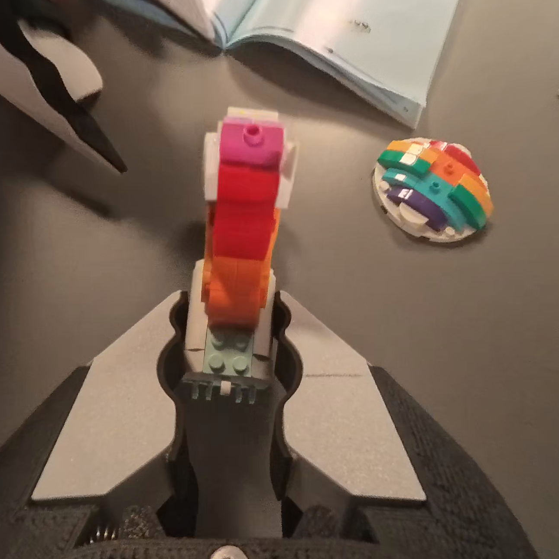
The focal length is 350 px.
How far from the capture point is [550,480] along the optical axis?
0.156 metres

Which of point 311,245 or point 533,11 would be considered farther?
point 533,11

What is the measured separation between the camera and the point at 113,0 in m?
0.221

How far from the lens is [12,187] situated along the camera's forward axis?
0.157 m

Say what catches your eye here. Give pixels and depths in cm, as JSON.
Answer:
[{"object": "counter", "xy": [491, 360], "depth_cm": 17.5}, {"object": "open booklet", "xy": [333, 0], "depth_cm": 22.8}]

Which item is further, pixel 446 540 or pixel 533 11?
pixel 533 11

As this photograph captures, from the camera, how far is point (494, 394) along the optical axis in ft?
0.551

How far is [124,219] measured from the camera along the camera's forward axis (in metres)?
0.163

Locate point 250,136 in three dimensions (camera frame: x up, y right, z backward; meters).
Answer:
(0.034, -0.008, -0.091)

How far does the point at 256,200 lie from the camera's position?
0.097m

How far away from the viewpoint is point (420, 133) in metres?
0.229

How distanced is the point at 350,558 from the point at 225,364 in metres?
0.071

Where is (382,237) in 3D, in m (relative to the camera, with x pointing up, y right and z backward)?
(0.019, 0.050, -0.192)

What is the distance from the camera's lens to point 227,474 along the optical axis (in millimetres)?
127

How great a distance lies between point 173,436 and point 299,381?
0.035 meters

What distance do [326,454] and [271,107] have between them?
19.6 cm

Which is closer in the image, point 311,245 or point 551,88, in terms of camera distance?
point 311,245

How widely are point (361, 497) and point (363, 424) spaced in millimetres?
18
